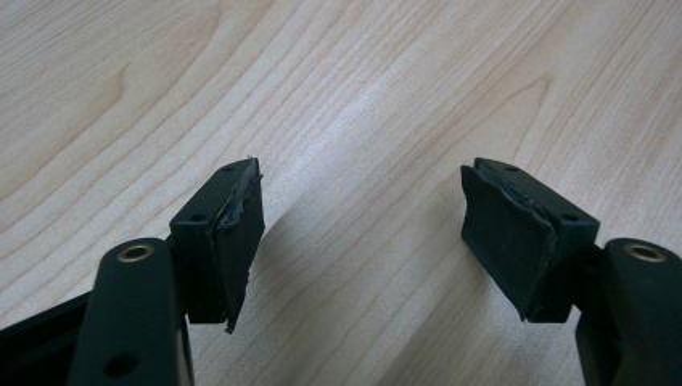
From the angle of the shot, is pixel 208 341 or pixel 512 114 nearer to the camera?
pixel 208 341

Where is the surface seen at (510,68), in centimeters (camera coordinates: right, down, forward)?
(6.4, -4.7, 13.0)

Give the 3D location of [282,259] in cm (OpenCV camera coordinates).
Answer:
(-1.8, 2.0, 10.5)

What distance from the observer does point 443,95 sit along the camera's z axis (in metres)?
0.13

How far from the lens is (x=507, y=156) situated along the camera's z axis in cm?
11.5

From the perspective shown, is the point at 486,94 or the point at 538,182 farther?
the point at 486,94

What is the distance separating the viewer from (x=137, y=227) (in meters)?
0.11

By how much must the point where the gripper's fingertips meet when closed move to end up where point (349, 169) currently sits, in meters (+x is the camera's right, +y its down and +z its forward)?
(-0.007, -0.010, 0.005)

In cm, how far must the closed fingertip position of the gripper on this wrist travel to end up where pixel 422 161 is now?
2.1

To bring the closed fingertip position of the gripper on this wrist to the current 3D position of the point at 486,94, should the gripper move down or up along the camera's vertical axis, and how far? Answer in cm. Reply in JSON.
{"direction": "up", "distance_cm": 3.8}

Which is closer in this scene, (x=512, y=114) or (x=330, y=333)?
(x=330, y=333)

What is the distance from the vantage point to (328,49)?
0.14m

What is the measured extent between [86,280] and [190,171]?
0.148 ft

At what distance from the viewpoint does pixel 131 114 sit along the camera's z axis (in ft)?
0.43

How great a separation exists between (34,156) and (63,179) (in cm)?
1.7

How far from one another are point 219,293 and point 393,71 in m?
0.10

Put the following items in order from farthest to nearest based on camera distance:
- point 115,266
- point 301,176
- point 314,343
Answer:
point 301,176, point 314,343, point 115,266

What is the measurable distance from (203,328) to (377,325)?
0.05m

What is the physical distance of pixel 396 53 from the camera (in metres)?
0.14

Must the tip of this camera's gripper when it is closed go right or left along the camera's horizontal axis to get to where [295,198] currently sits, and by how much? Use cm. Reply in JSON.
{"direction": "left", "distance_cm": 2.5}

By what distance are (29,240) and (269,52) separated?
0.10m

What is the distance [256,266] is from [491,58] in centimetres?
11.4

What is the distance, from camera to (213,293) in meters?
0.07

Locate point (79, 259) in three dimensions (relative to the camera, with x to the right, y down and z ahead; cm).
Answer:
(-8.1, 2.1, 10.8)

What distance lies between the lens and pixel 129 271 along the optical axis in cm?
6.2

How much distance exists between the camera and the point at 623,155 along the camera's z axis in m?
0.11

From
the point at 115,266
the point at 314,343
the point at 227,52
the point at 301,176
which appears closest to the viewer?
the point at 115,266
